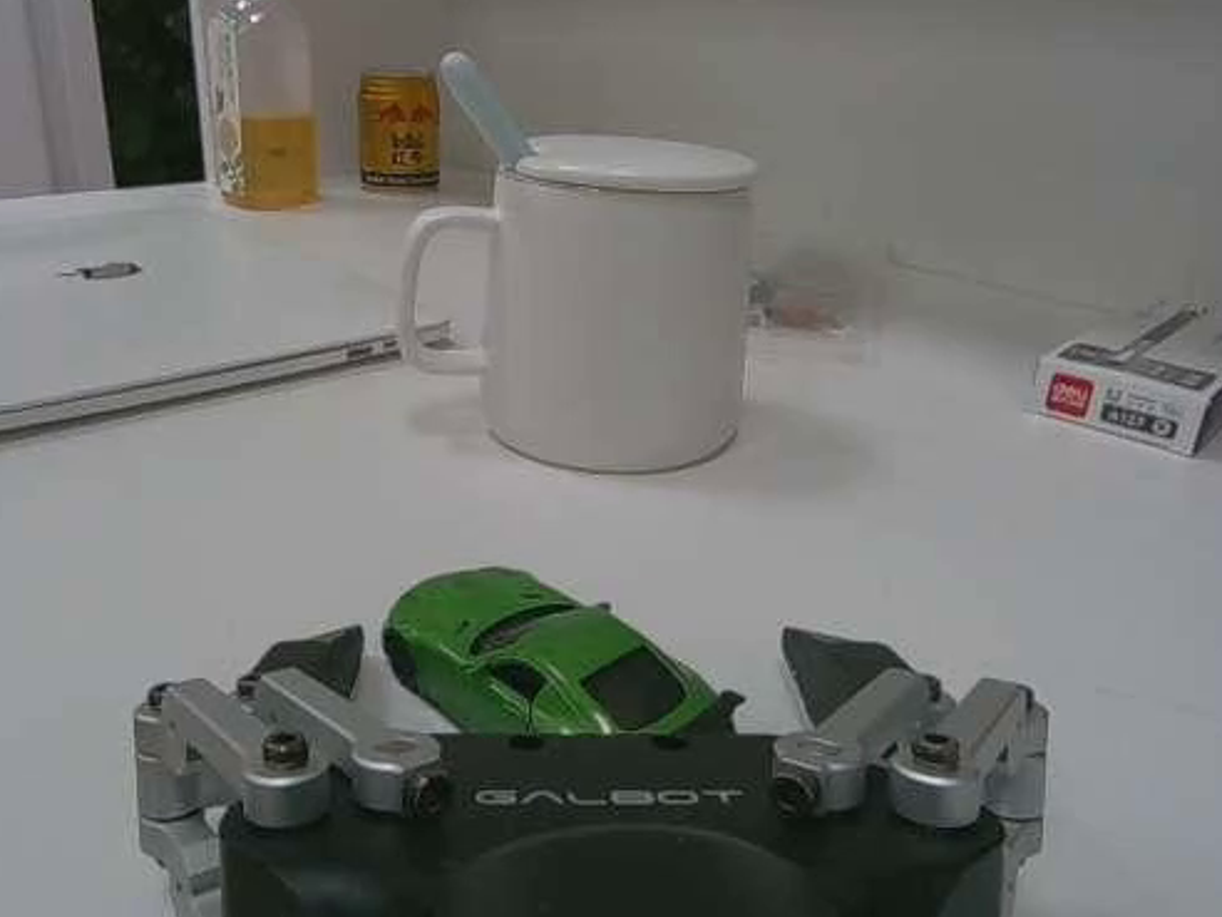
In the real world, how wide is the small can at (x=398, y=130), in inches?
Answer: 2.4 in
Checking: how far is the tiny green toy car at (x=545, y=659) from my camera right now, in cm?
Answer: 18.5 cm
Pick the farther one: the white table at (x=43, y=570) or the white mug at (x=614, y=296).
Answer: The white mug
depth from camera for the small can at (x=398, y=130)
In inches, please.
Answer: 29.3 in
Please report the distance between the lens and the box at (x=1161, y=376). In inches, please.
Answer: 13.8 in
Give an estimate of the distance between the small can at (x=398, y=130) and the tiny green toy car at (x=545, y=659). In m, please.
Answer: 0.630 m
